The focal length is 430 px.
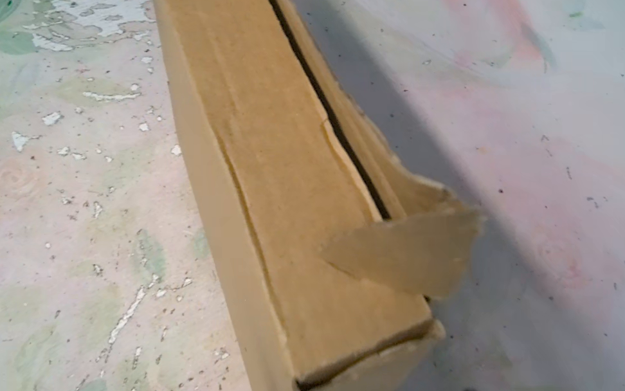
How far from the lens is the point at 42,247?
27.2 centimetres

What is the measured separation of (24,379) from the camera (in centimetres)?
24.4

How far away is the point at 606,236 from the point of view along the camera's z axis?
12.30 inches

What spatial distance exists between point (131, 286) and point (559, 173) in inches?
12.28

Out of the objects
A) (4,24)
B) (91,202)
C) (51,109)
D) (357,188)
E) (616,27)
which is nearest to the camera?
(357,188)

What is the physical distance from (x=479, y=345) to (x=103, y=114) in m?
0.29

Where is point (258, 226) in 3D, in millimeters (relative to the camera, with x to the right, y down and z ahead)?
(-15, 8, 120)

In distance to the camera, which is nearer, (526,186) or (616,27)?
(526,186)

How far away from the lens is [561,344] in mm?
280

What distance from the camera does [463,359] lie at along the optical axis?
0.886 feet

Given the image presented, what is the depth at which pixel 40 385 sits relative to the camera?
0.24 m

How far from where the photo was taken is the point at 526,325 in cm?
28.2

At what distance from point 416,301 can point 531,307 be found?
0.693 ft

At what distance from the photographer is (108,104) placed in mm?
314

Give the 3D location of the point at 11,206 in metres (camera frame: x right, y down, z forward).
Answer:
(-0.192, 0.006, 0.280)

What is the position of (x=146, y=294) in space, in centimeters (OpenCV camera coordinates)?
(-10.0, 5.5, 26.7)

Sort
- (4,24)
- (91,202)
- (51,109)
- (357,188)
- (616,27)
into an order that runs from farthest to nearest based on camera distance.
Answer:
(616,27)
(4,24)
(51,109)
(91,202)
(357,188)

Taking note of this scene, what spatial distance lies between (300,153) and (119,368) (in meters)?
0.19

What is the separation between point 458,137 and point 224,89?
240 mm

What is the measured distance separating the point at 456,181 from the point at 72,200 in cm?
26.4

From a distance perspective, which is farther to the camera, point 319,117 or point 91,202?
point 91,202

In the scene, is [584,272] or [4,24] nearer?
[584,272]

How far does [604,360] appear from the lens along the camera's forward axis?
0.914 ft
